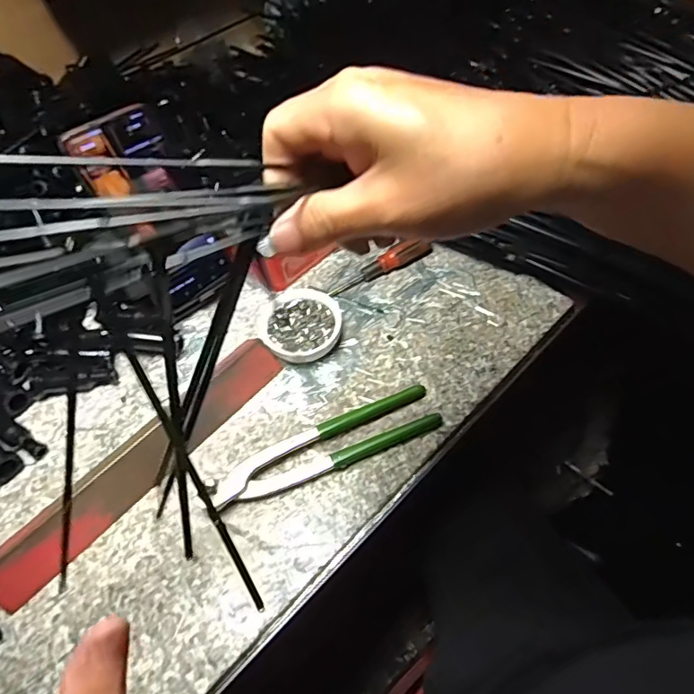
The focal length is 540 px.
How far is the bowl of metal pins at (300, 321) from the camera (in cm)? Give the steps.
Edge pixels: (260, 326), (342, 326)
True span ≈ 7.7 cm
Apparent span = 342 - 260 = 82 px
Distance from the camera = focal length * true span / apparent span = 540 * 7.7 / 82 = 50.7 cm
